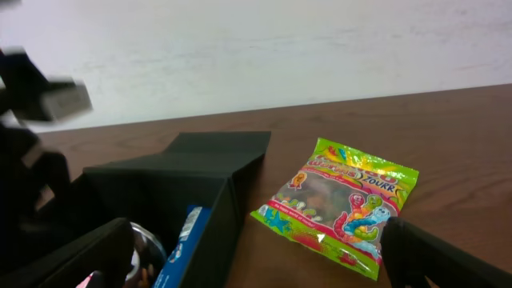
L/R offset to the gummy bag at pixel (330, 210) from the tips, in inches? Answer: 3.3 in to the right
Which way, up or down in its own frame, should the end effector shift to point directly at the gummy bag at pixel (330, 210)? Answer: down
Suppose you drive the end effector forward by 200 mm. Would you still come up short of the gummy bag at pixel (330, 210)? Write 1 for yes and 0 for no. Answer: 0
